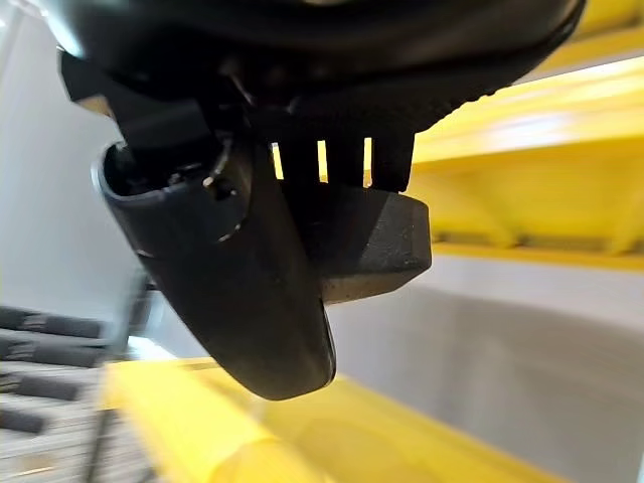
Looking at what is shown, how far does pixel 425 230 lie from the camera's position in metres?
0.103

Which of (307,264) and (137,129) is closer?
(137,129)

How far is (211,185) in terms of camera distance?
54 mm

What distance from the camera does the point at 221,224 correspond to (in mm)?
57

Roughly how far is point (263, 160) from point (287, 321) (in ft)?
0.127

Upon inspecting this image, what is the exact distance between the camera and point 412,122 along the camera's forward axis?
71 millimetres

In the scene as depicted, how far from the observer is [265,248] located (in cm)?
6.3

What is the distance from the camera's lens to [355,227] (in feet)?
0.293

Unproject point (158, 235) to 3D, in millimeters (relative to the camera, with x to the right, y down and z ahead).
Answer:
(-30, -3, 57)

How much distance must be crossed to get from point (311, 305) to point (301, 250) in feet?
0.050

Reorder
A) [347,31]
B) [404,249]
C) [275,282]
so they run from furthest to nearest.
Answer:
1. [404,249]
2. [275,282]
3. [347,31]

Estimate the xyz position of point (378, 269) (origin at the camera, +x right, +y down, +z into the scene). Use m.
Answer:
(0.017, 0.005, 0.089)

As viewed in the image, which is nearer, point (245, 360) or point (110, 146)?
point (110, 146)

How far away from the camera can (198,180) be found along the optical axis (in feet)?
0.174

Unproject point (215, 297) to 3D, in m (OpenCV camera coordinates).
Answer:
(-0.023, 0.010, 0.067)

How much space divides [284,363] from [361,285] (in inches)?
1.24

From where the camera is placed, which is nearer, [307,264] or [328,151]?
[307,264]

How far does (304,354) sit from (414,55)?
7.3 centimetres

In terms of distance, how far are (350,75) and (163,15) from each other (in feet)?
0.092

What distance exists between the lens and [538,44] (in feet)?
0.146

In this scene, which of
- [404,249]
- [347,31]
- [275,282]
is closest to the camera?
[347,31]

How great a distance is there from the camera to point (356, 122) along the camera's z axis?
0.228 ft

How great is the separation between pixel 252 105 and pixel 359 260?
1.92 inches
